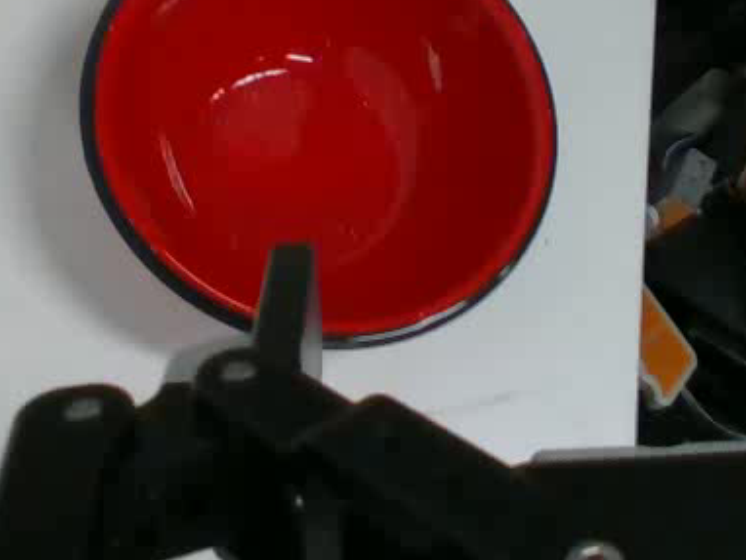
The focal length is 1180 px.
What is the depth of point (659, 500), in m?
0.110
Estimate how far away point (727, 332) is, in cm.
81.3
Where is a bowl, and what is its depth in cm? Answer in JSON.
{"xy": [321, 120], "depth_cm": 42.7}
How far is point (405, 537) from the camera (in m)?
0.104
